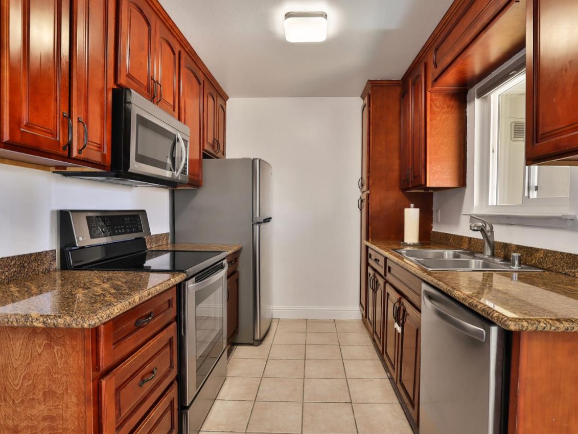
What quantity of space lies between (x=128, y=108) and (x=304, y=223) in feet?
7.58

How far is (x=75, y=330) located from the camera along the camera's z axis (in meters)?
1.02

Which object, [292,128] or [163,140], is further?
[292,128]

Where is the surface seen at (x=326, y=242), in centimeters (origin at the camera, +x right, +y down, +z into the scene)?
(41, 28, 371)

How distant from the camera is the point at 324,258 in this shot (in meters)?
3.72

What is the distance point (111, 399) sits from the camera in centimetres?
110

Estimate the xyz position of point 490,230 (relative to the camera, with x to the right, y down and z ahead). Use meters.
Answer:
(1.16, 0.08, 1.94)

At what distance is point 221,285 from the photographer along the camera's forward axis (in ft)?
7.27

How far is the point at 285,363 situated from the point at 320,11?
95.2 inches

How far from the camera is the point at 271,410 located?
2.00m

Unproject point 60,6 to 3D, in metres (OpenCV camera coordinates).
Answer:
(-0.85, -0.78, 1.33)

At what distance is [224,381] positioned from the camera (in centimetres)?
233

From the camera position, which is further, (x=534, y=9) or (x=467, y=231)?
(x=467, y=231)

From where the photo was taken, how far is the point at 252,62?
2.87 metres

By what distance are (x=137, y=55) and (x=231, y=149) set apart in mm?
1898

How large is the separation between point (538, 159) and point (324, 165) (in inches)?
98.8

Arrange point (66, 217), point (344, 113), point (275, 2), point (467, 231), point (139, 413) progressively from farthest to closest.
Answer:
point (344, 113), point (467, 231), point (275, 2), point (66, 217), point (139, 413)

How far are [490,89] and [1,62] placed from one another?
8.19 feet

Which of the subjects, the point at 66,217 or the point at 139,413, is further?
the point at 66,217

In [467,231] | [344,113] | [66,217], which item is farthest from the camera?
[344,113]

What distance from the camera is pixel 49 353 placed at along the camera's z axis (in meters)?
1.03

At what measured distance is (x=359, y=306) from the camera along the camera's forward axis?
369cm

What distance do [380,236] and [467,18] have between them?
6.14ft
